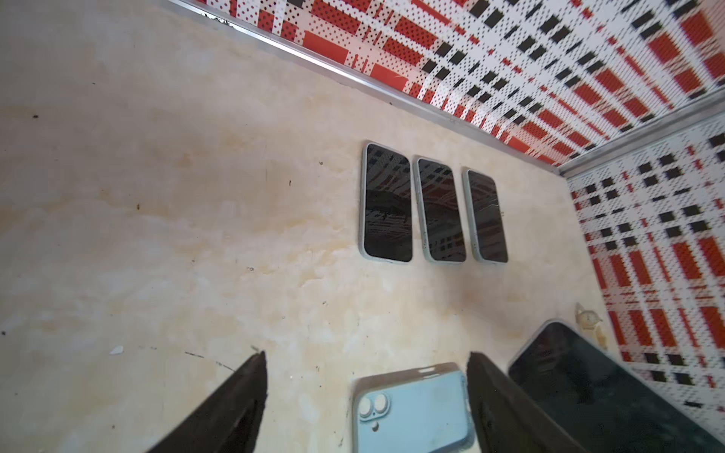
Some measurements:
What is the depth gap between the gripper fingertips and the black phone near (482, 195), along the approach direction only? About 13.4 inches.
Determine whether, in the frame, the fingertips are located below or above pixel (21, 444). Above.
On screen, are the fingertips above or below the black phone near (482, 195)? Below.
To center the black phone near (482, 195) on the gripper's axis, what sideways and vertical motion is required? 7.7 inches to the right; 2.6 inches down.
